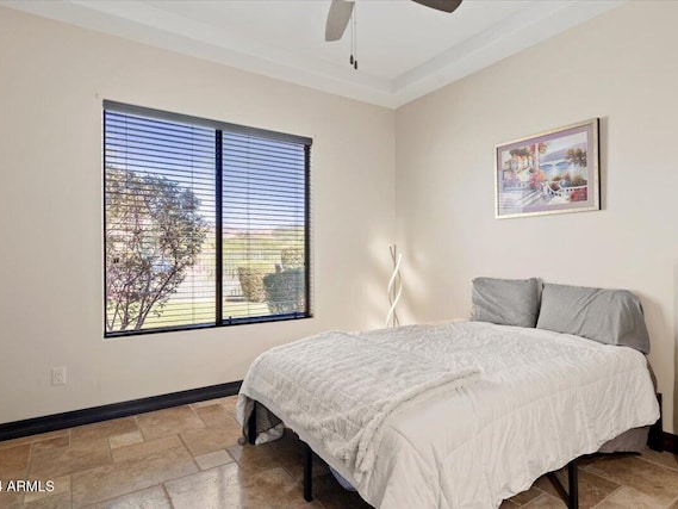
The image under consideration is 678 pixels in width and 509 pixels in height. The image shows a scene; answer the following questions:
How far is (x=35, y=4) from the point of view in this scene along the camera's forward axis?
275cm

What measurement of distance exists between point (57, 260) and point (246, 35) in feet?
7.44

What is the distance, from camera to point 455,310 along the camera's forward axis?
12.8 ft

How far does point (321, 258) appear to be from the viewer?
162 inches

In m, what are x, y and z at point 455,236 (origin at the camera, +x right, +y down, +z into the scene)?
(1.14, -0.17, 3.90)

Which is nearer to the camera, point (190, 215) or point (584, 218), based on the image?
point (584, 218)

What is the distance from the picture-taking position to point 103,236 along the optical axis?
10.1 ft

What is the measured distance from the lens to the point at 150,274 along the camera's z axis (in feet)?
10.8

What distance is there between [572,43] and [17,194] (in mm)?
4061

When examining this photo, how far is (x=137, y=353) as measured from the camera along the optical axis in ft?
10.5

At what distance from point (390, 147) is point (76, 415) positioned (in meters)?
3.84

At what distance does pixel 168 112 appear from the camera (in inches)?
131

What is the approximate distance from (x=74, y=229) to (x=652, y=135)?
3968mm

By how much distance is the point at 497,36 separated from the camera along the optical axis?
315 centimetres

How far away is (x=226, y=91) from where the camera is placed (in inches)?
141

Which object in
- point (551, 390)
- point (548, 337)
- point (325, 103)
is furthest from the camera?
point (325, 103)

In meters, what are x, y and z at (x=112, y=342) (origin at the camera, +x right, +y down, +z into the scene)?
(-1.72, 0.67, 3.11)

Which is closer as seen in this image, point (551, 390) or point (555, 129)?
point (551, 390)

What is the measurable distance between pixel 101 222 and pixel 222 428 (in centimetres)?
176

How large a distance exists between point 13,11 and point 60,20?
26 centimetres

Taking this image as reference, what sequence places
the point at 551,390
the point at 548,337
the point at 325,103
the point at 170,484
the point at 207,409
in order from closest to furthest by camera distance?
1. the point at 551,390
2. the point at 170,484
3. the point at 548,337
4. the point at 207,409
5. the point at 325,103

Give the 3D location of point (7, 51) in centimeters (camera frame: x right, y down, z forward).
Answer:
(-222, -136, 277)

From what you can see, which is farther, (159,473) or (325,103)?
(325,103)
